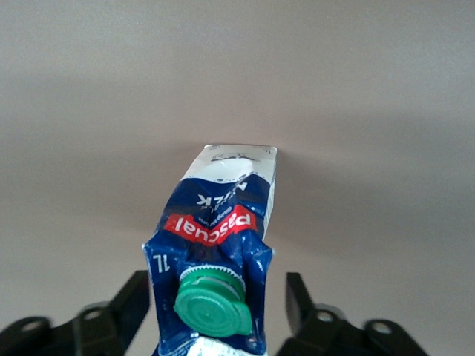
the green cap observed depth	119 millimetres
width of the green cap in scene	31 millimetres
